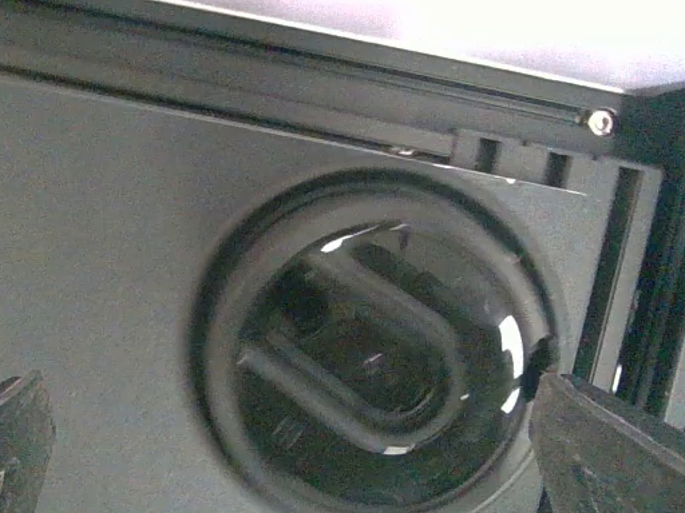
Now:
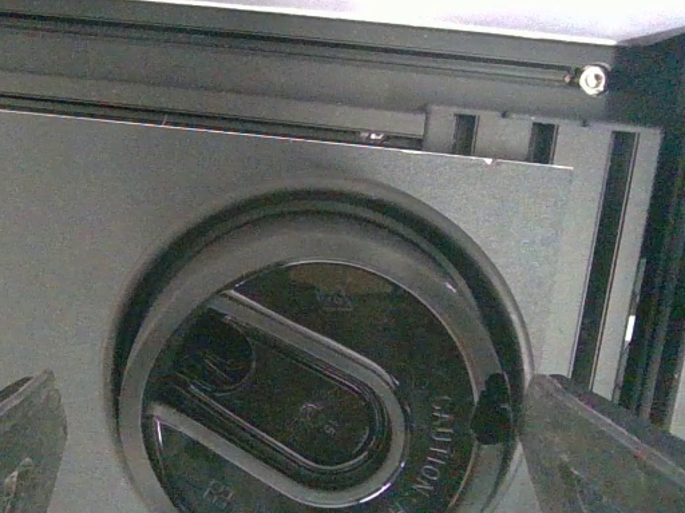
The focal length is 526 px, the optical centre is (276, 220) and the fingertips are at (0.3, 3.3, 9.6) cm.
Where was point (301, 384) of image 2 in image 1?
[369, 338]
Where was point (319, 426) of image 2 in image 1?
[383, 378]
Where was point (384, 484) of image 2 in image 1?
[435, 434]
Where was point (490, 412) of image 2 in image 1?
[535, 372]
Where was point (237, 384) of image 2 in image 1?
[313, 334]
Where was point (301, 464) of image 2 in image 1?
[363, 411]
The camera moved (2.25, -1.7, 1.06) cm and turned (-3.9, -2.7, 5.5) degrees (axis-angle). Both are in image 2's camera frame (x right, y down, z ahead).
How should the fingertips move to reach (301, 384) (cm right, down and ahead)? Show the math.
Match in image 1: (369, 338)
Lens distortion: small
Corrected for the turn = (369, 338) rotated by (3.9, 2.7, -5.5) degrees = (403, 291)
Shift in x = 403 - 301 = 102 px
Pixels from centre = 403 - 276 = 127 px
Depth = (focal length · move right - pixels from centre · move ahead) / shift = (526 · 2.25 - 127 · 1.06) / 102 = (1183.5 - 134.62) / 102 = 1048.88 / 102 = 10.3 cm
Right of the camera = (x - centre x) · depth / focal length = (301 - 276) · 10.3 / 526 = 0.5 cm
Down from the camera = (y - centre y) · depth / focal length = (384 - 220) · 10.3 / 526 = 3.2 cm
Offset = (right, down, depth) - fingertips = (0.5, 3.2, 10.3) - (0.3, 3.3, 9.6) = (0.2, -0.1, 0.7) cm
Between the fingers? maybe
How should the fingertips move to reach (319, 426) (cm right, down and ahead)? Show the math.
Match in image 1: (383, 378)
Lens distortion: small
Corrected for the turn = (383, 378) rotated by (3.9, 2.7, -5.5) degrees = (420, 329)
Shift in x = 420 - 319 = 101 px
Pixels from centre = 420 - 276 = 144 px
Depth = (focal length · move right - pixels from centre · move ahead) / shift = (526 · 2.25 - 144 · 1.06) / 101 = (1183.5 - 152.64) / 101 = 1030.86 / 101 = 10.2 cm
Right of the camera = (x - centre x) · depth / focal length = (319 - 276) · 10.2 / 526 = 0.8 cm
Down from the camera = (y - centre y) · depth / focal length = (426 - 220) · 10.2 / 526 = 4.0 cm
Offset = (right, down, depth) - fingertips = (0.8, 4.0, 10.2) - (0.3, 3.3, 9.6) = (0.5, 0.7, 0.6) cm
Between the fingers? yes
